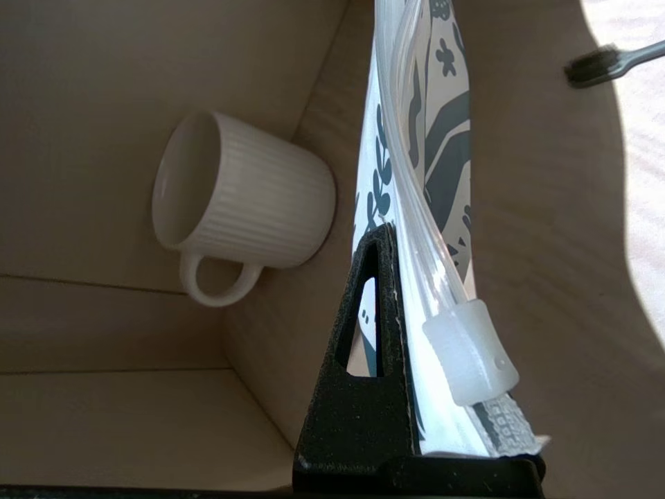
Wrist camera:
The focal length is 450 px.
Input: What would you say the width of the ribbed white mug is?
Options: 226 mm | 119 mm | 63 mm | 33 mm
Output: 119 mm
Input: Using depth, how far is the ribbed white mug near column 245, row 189 from the grey toothbrush near column 608, row 63?
Options: 44 mm | 198 mm | 420 mm | 93 mm
Output: 198 mm
